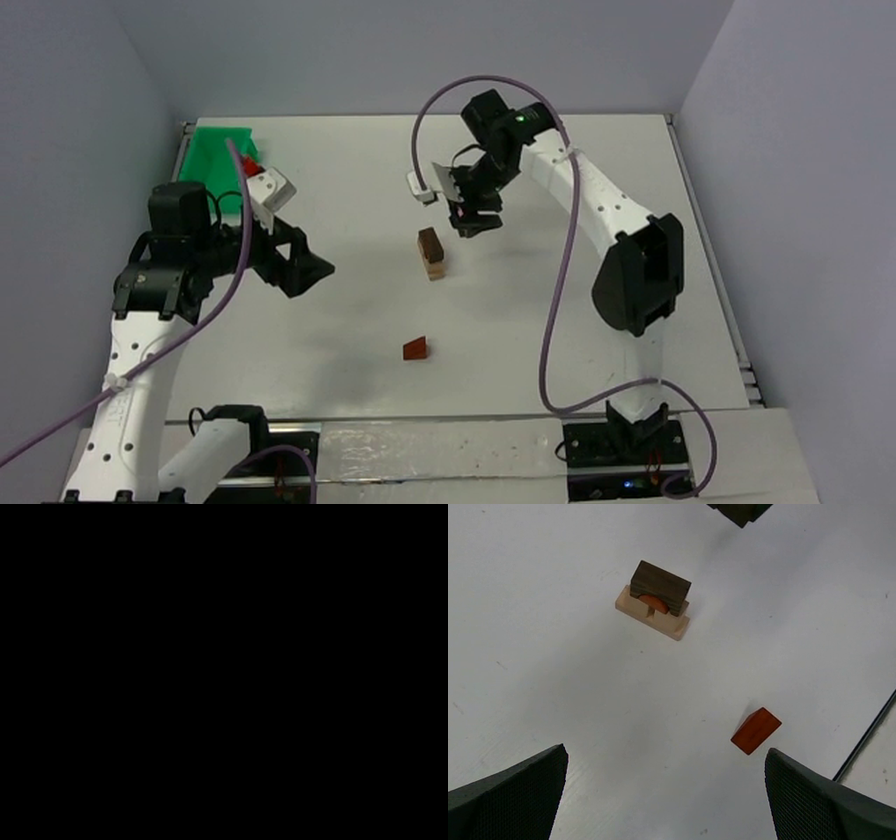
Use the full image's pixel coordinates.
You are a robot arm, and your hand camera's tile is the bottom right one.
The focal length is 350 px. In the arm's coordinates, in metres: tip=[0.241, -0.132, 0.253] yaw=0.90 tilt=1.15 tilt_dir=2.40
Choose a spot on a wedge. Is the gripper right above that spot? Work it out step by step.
Wedge: at (755, 730)
Spot straight below the gripper: (639, 785)
Error right in the image: about 0.131 m
Error up in the image: about 0.065 m
Image right, in the arm's axes = (cos(yaw), sin(yaw)) = (cos(0.90), sin(0.90)) = (0.622, 0.783)
Image up, in the arm's axes = (-sin(yaw), cos(yaw)) = (-0.783, 0.622)
Move = error right * image right + error up * image up = 0.131 * (0.622, 0.783) + 0.065 * (-0.783, 0.622) = (0.031, 0.143) m
New position = tip + move = (0.241, -0.132) + (0.031, 0.143) = (0.272, 0.011) m
Length of the move = sqrt(0.031^2 + 0.143^2) = 0.146 m
Lined up (within 0.02 m)? 0.146 >= 0.02, so no
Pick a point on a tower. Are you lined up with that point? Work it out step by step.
Tower: at (654, 598)
Spot straight below the gripper: (639, 785)
Error right in the image: about 0.005 m
Error up in the image: about 0.195 m
Image right, in the arm's axes = (cos(yaw), sin(yaw)) = (cos(0.90), sin(0.90)) = (0.622, 0.783)
Image up, in the arm's axes = (-sin(yaw), cos(yaw)) = (-0.783, 0.622)
Move = error right * image right + error up * image up = 0.005 * (0.622, 0.783) + 0.195 * (-0.783, 0.622) = (-0.150, 0.125) m
New position = tip + move = (0.241, -0.132) + (-0.150, 0.125) = (0.091, -0.007) m
Length of the move = sqrt((-0.150)^2 + 0.125^2) = 0.195 m
Lined up (within 0.02 m)? 0.195 >= 0.02, so no
